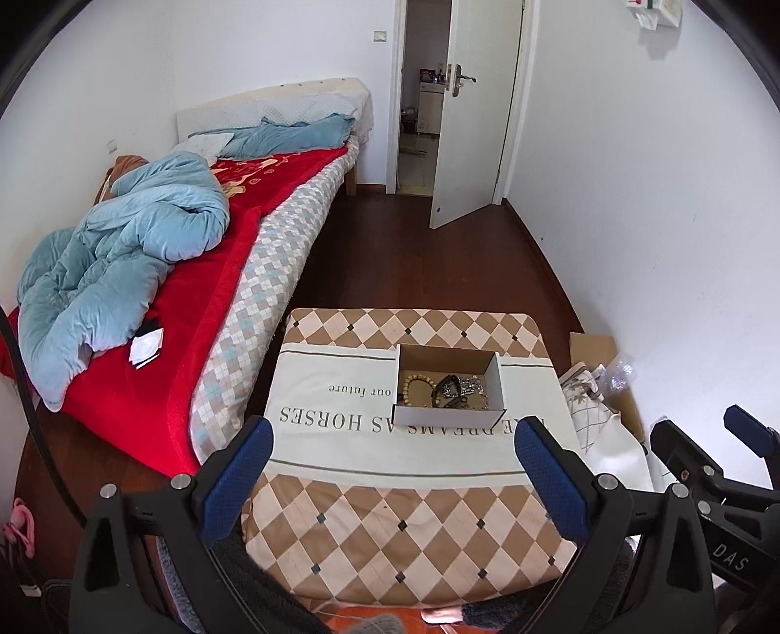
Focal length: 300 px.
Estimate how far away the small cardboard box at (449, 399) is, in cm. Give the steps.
Actual span: about 14.0 cm
Opposite edges: (448, 428), (451, 348)
Apparent span = sqrt((451 - 448)^2 + (428 - 348)^2) = 80 px
Distance = focal length * actual span / apparent span = 300 * 14.0 / 80 = 52.5 cm
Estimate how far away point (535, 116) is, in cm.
144.4
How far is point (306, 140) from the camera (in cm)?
149.6
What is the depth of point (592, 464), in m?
0.660
